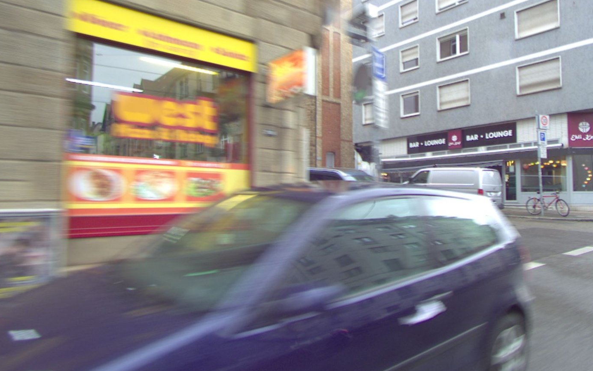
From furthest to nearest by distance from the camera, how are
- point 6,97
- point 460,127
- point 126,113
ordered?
point 460,127 → point 126,113 → point 6,97

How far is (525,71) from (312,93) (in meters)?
17.9

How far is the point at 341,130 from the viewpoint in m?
35.3

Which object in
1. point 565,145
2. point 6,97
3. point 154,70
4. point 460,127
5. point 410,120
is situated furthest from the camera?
point 410,120

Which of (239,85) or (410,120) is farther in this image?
(410,120)

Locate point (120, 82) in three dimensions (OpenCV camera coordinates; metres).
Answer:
(-4.37, -2.47, 10.85)

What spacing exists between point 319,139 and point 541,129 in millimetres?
18849

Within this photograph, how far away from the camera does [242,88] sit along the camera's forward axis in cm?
750

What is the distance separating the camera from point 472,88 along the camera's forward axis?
22153mm

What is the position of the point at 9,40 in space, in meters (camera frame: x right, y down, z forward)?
(-3.36, -1.63, 5.16)

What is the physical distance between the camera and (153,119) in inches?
251

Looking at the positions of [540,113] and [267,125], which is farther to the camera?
[540,113]

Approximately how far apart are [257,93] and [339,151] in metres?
28.2

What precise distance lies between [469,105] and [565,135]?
5.04 meters

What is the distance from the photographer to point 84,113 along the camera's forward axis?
6200mm

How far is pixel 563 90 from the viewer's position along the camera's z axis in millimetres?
18568

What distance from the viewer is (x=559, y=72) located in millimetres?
18846

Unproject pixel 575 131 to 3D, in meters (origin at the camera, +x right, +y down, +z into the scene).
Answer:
(12.56, -2.32, 18.48)

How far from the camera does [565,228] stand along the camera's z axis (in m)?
12.6

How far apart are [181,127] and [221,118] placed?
3.20 ft

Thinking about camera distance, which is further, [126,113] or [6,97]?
[126,113]

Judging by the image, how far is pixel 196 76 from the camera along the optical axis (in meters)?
10.3

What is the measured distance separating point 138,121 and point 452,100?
2057cm
